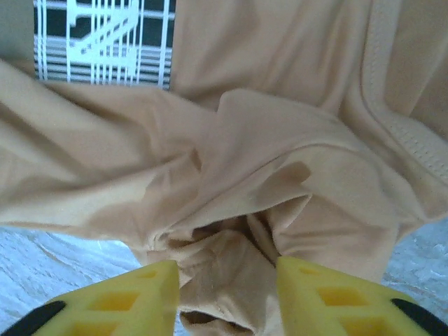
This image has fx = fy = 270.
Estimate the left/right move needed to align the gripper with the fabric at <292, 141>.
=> Right by 27 mm
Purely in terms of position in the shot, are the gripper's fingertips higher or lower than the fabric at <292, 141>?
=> Lower
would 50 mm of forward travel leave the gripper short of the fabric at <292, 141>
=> No
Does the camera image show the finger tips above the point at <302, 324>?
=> Yes
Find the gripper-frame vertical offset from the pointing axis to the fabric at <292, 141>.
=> Up by 34 mm
